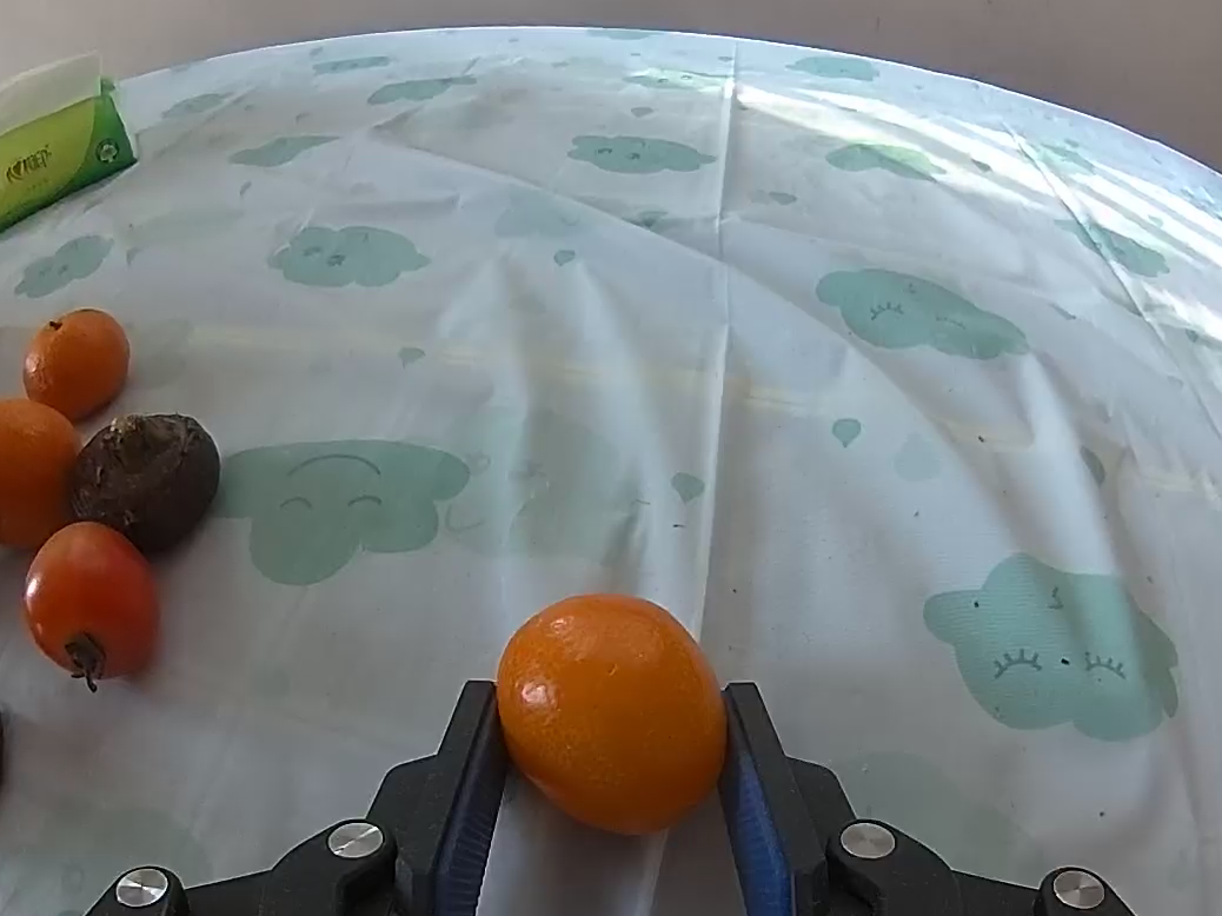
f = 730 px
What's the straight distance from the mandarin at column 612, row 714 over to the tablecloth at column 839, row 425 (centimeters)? 10.8 cm.
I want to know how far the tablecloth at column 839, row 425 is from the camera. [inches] 7.0 in.
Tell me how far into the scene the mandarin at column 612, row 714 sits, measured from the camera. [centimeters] 10.1 cm.
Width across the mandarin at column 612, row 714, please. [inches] 1.3 in.
